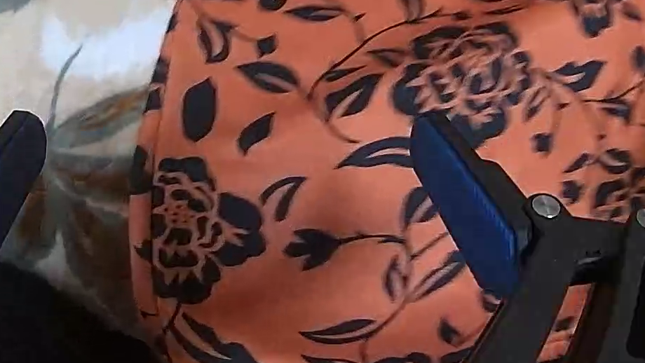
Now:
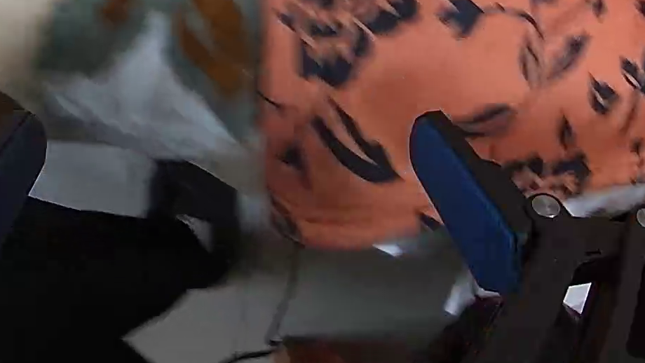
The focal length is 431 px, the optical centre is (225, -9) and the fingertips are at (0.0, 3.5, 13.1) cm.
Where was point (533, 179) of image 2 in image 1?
out of view
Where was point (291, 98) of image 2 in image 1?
[155, 311]
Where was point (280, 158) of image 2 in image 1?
[153, 351]
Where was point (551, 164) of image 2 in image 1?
[438, 356]
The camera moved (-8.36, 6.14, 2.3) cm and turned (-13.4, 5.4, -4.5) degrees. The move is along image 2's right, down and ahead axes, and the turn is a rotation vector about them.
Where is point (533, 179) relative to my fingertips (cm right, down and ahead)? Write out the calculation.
In image 1: out of view, so can't triangulate
Depth ≈ 15.3 cm
Right of the camera ≈ 14.9 cm
Down from the camera ≈ 9.1 cm
Offset = (right, down, depth) − fingertips = (14.9, 9.1, 15.3) − (0.0, 3.5, 13.1) = (14.9, 5.6, 2.2) cm
If I closed now, would that point be between the fingertips? no
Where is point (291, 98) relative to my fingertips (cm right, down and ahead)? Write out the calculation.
In image 1: (155, 311)
Lens distortion: too large to triangulate
Depth ≈ 15.7 cm
Right of the camera = (x − centre x) × depth / focal length = (291 − 225) × 15.7 / 431 = 2.4 cm
Down from the camera = (y − centre y) × depth / focal length = (98 − (-9)) × 15.7 / 431 = 3.9 cm
Offset = (right, down, depth) − fingertips = (2.4, 3.9, 15.7) − (0.0, 3.5, 13.1) = (2.4, 0.4, 2.6) cm
If I closed now, would that point be between the fingertips? no
